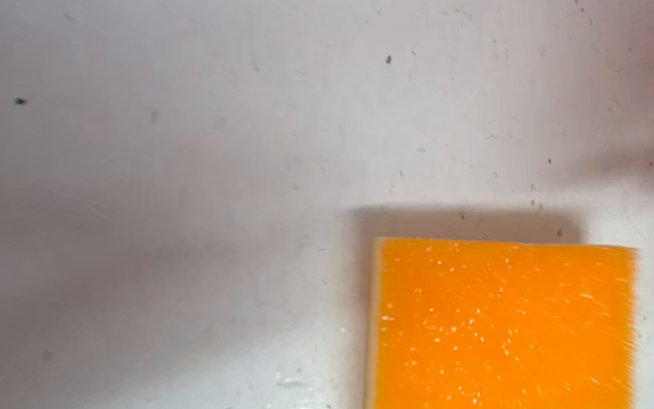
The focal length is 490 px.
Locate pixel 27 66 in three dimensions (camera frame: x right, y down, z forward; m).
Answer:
(-0.076, -0.035, 0.162)

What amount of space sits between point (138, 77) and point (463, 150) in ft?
0.374

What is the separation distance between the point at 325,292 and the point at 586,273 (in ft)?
0.344

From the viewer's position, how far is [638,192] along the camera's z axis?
22.6 centimetres

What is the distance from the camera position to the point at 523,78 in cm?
20.8

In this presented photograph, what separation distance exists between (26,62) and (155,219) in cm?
5.0

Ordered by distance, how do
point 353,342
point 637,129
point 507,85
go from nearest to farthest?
point 353,342 < point 507,85 < point 637,129

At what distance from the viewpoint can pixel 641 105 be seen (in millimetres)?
229

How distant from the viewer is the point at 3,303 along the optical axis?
15.8 cm

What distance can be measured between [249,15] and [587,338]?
16.9cm

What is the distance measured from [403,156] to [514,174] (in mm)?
53

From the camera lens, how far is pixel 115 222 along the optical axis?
16.5 centimetres

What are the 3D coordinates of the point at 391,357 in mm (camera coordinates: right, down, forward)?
(22, 48, 164)

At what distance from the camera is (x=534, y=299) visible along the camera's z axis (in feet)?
0.579

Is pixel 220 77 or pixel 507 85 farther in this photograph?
pixel 507 85

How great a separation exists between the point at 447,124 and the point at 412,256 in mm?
59

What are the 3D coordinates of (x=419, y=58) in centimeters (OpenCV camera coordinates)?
(3.8, -5.4, 19.4)

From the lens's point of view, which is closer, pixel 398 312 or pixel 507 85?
pixel 398 312

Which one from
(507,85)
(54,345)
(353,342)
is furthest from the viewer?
(507,85)

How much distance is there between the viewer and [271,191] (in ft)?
0.580

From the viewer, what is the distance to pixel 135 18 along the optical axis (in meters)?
0.169

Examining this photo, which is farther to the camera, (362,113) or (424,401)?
(362,113)

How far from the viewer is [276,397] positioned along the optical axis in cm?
17.4
